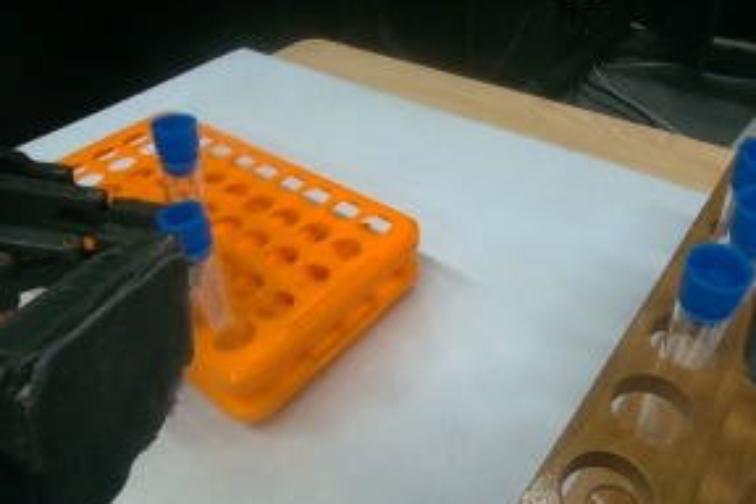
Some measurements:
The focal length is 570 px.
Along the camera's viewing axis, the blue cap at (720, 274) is 14.7 cm out.
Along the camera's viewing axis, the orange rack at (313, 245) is 28.6 cm out.
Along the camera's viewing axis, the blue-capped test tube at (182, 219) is 19.9 cm out.
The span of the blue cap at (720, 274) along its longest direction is 2.1 cm.
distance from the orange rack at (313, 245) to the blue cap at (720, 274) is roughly 18.9 cm
